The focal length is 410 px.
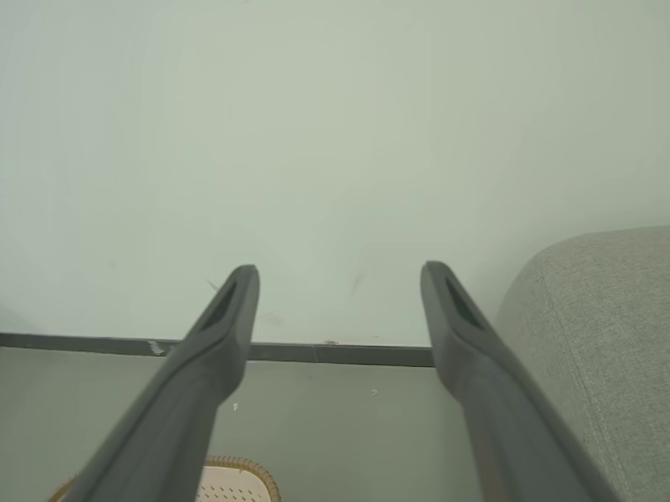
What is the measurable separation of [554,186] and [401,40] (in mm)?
254

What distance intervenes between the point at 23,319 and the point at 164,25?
2.590 feet

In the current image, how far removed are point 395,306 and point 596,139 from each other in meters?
0.35

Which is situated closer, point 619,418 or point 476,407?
point 476,407

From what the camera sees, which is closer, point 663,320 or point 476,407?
point 476,407

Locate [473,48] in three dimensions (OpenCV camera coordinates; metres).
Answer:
(0.150, -0.218, 0.449)

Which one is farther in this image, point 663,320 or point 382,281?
point 382,281

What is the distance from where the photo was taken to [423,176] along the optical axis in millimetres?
540

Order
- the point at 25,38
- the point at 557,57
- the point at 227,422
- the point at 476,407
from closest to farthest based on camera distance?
the point at 476,407
the point at 557,57
the point at 25,38
the point at 227,422

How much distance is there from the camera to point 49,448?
0.71 meters

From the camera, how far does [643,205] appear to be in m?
0.50

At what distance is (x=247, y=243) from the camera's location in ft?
2.17

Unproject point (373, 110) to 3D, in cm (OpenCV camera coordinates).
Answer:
(4.8, -17.2, 50.7)

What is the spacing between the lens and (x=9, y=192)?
70.7cm

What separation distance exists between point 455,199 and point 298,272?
0.27 metres

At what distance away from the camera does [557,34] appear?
425 mm

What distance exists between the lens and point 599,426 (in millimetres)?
258

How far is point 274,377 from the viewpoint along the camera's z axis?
77.2 centimetres

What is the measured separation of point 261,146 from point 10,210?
0.53m

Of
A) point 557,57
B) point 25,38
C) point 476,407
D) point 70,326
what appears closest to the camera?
point 476,407

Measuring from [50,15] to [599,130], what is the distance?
693 millimetres

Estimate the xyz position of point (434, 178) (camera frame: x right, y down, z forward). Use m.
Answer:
(0.129, -0.094, 0.539)

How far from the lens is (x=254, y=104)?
0.53 metres
